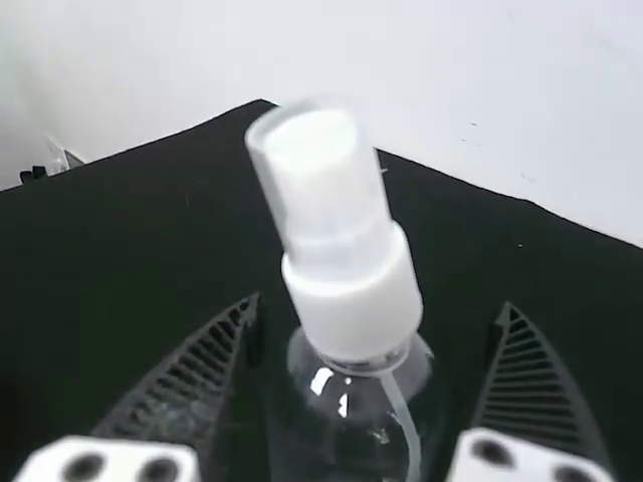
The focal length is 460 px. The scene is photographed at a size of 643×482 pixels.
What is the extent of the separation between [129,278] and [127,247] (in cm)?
2.9

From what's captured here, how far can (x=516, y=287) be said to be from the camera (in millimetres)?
258

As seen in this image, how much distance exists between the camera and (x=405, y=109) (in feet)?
1.252

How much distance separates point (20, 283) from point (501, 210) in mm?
307

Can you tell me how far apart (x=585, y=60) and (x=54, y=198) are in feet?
1.200

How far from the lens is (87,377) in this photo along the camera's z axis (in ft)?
0.688

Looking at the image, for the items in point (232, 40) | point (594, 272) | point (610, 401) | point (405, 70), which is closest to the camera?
point (610, 401)

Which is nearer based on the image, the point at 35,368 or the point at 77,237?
the point at 35,368

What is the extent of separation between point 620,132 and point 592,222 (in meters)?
0.067

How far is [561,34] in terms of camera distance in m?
0.278

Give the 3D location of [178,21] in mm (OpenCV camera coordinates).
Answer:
(-155, -243, 519)

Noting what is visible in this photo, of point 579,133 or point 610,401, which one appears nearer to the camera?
point 610,401

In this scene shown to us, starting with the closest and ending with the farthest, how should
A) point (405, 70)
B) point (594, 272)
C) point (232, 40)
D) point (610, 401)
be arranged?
point (610, 401) < point (594, 272) < point (405, 70) < point (232, 40)

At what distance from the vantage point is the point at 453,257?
279 mm

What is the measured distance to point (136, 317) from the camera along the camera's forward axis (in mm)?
238

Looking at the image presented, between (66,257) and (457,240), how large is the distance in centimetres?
24.2

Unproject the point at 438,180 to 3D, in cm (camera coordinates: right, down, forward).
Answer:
(9.5, -4.3, 35.0)

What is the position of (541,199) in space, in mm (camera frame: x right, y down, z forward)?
(168, -27, 340)

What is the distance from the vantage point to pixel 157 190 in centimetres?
33.4

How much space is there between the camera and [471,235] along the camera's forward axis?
0.975ft

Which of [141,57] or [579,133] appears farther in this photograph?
[141,57]

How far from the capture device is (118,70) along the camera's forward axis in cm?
68.2

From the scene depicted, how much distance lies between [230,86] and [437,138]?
0.869 feet
